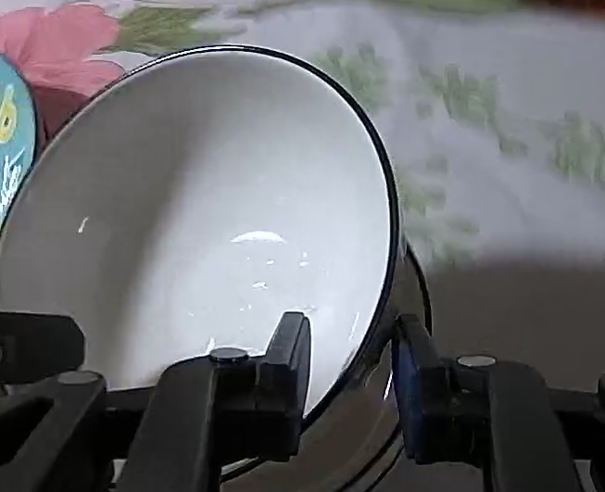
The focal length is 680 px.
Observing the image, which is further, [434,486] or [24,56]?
[24,56]

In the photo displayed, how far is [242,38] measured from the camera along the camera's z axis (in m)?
0.377

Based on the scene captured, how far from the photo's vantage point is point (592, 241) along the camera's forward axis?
0.993ft

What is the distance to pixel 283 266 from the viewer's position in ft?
0.609

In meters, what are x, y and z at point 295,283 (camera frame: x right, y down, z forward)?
(-0.002, 0.010, 0.183)

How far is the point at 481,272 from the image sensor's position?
299 millimetres

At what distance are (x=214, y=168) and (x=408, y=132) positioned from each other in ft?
0.561

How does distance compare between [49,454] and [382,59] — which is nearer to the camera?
[49,454]

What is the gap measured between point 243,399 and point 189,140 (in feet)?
0.335

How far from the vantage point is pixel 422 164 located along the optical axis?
329mm

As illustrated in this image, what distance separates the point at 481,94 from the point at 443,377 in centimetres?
27.3

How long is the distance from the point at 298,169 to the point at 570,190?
0.627 ft

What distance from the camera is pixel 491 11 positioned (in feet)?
1.241

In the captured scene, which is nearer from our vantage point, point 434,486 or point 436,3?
point 434,486

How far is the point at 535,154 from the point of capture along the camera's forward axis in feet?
1.077

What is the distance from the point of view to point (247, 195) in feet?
0.620

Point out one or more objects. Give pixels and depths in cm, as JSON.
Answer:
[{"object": "smaller white bowl", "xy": [210, 214], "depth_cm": 19.5}]

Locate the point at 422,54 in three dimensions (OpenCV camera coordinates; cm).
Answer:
(6.5, -10.4, 36.3)
